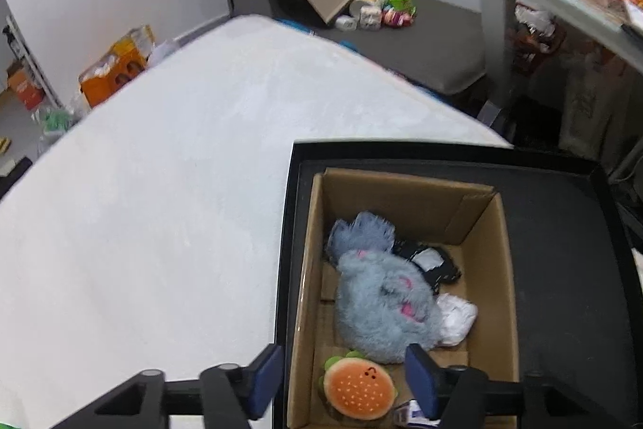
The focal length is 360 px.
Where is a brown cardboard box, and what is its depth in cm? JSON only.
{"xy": [505, 283], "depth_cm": 25.0}
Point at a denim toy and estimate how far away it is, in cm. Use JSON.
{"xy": [361, 233], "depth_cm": 31.1}
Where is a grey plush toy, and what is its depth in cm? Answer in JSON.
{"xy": [381, 307], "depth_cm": 26.1}
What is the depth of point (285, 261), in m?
0.34
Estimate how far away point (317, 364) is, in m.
0.30
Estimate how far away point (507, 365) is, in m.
0.23
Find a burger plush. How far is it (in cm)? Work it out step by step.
Position in the image: (358, 389)
Edge pixels: (321, 382), (397, 396)
Size in pixels = sqrt((397 - 321)^2 + (396 - 382)^2) = 77 px
Physical size: about 6.1 cm
Distance from the camera = focal length * physical size / size in pixels = 360 * 6.1 / 77 = 28.5 cm
